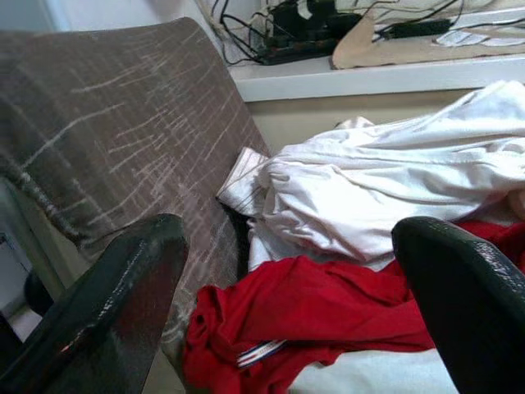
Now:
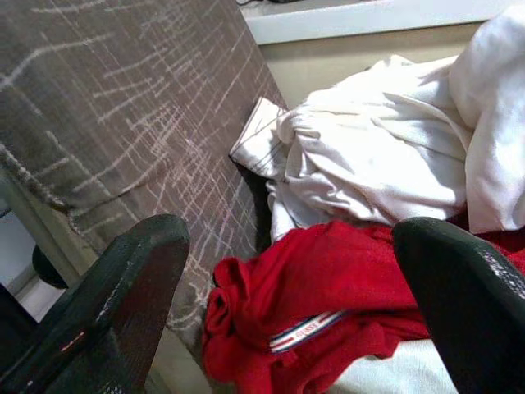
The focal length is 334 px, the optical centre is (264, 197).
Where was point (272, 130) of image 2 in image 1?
[254, 176]
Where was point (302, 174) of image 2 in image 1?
[275, 211]
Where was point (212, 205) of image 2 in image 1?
[198, 238]
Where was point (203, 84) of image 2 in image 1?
[195, 137]
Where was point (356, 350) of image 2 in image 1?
[304, 355]
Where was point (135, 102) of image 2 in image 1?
[139, 154]
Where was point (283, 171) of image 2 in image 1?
[261, 211]
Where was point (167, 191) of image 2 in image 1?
hidden
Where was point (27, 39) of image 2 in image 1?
[66, 114]
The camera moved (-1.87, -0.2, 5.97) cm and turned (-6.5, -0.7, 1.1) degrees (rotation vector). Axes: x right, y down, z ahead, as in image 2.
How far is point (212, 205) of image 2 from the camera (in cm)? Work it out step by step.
In image 1: (198, 238)
Lens distortion: small
Corrected for the turn = (198, 238) rotated by (6.5, 0.7, -1.1) degrees = (203, 201)
Parallax in x = 203 − 212 = -9 px, too small to triangulate
Estimated depth ≈ 30.0 cm
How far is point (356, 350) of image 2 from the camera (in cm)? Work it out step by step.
In image 1: (304, 355)
Lens distortion: small
Corrected for the turn = (304, 355) rotated by (6.5, 0.7, -1.1) degrees = (309, 310)
Parallax in x = 309 − 356 = -47 px
Pixels from centre = 309 − 264 = 45 px
Depth = (focal length × move right − pixels from centre × move ahead) / parallax = (334 × (-1.87) − 45 × 5.97) / (-47) = (-624.58 − 268.65) / (-47) = -893.23 / (-47) = 19.0 cm
